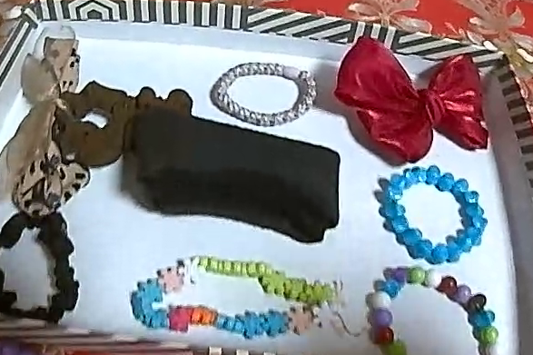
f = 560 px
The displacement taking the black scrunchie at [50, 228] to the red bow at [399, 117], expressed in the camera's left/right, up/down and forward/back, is 7.6 inches to the right, 2.7 inches up and 1.7 inches forward.
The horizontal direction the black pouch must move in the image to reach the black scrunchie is left.
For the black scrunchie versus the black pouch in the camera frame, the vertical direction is down.
